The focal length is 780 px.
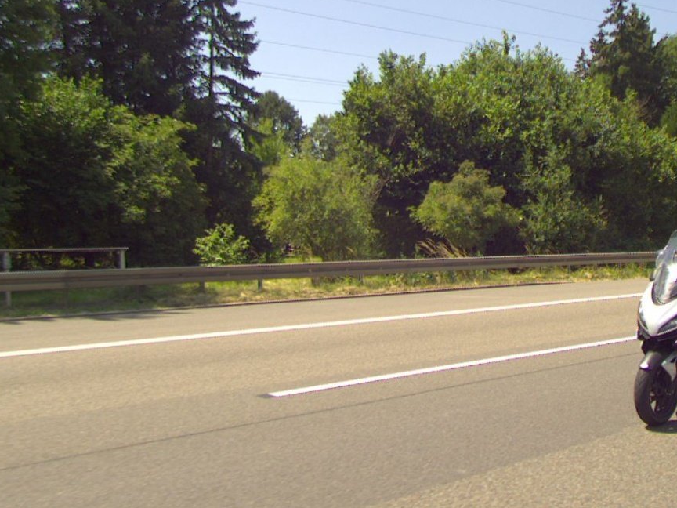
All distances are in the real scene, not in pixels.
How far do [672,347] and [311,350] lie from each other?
4.65 metres

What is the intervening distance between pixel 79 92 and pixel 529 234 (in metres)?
15.8

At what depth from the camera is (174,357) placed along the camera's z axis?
30.9 ft

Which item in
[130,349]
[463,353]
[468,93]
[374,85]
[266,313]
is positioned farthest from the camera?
[374,85]

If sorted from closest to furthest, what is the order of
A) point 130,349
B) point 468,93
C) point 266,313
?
point 130,349 → point 266,313 → point 468,93

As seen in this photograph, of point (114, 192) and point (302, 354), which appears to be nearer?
point (302, 354)

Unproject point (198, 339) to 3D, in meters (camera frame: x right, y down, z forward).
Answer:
(-1.90, 1.13, 10.90)

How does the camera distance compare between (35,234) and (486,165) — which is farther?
(486,165)

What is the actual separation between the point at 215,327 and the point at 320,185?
8775 mm

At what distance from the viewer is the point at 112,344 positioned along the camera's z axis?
10.6 m

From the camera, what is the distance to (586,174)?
3145 cm

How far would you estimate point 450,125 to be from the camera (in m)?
27.1

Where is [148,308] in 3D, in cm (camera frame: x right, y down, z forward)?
(-344, 94, 1452)

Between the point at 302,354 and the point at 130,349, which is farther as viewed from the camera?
the point at 130,349

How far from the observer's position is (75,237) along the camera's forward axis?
2550 centimetres

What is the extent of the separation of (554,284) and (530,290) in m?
2.01

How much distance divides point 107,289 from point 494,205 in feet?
45.0

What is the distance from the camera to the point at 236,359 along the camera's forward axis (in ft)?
30.0

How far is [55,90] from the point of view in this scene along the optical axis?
2811 centimetres

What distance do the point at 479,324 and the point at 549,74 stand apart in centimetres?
2142

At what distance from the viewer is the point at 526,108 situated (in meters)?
30.2

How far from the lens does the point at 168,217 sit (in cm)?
2686

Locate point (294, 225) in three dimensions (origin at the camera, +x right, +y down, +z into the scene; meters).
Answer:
(-1.11, -0.70, 20.01)
